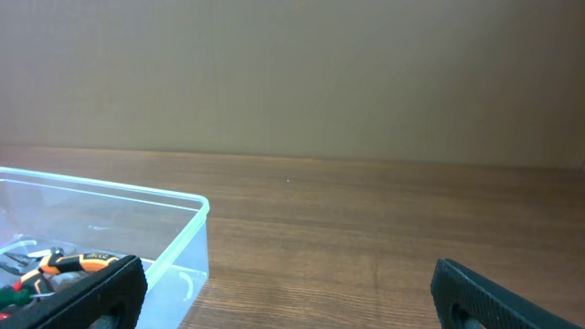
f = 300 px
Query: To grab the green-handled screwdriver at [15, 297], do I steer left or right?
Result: left
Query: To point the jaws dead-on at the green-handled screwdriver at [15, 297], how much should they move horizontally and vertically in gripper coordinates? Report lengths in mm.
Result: left: 282 millimetres, down: 179 millimetres
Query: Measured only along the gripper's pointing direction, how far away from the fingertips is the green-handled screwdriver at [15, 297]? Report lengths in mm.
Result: 143 millimetres
